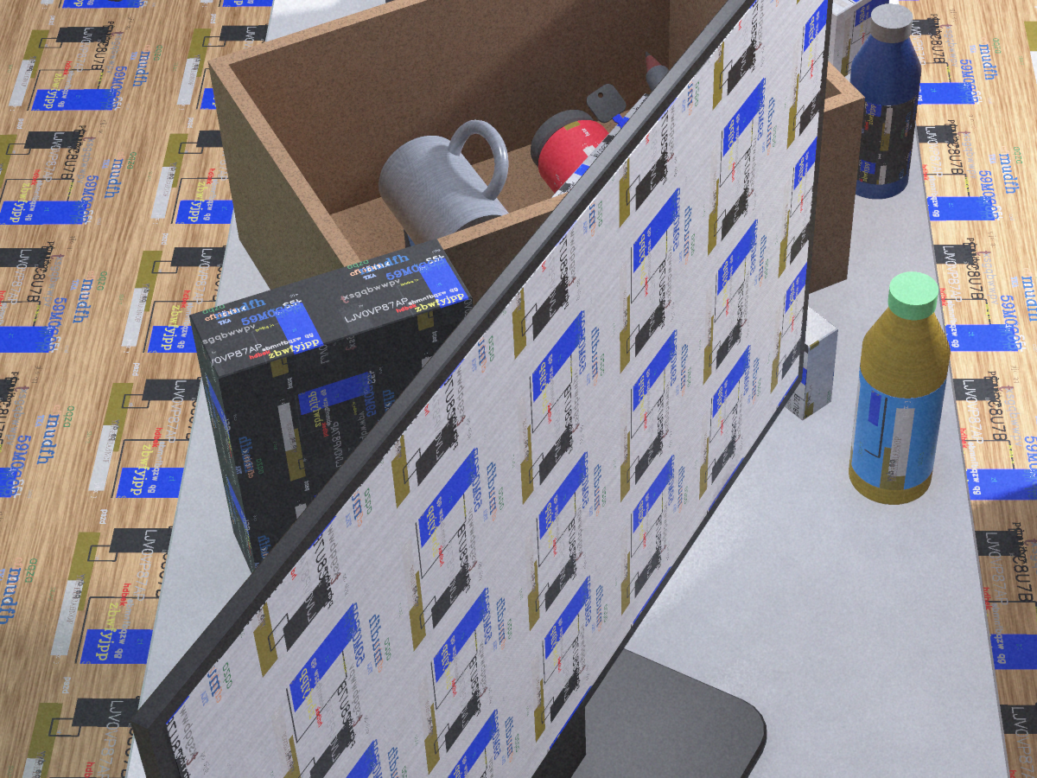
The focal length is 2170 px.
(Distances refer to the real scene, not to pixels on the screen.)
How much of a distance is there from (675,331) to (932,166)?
5.383 feet

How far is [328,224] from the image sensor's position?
1407 millimetres

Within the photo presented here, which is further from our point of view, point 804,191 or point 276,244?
point 276,244

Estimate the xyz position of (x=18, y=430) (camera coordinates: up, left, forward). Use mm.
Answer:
(-47, 567, 2455)

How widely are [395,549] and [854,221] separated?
0.807 meters

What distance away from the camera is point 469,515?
0.982m

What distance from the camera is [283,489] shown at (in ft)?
4.436

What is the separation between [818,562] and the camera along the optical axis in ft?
4.640

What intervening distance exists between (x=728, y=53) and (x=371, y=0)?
2.748ft

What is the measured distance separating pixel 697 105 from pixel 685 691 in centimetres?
42.5

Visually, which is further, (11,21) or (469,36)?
(11,21)

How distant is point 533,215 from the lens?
1.405m

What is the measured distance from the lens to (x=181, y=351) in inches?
99.74

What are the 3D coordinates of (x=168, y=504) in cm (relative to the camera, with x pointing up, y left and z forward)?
(-12.6, 38.2, 236.9)

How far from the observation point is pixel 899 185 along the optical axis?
5.431 ft

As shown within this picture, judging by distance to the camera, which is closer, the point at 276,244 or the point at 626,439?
the point at 626,439

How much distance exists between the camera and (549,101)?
169.4 cm
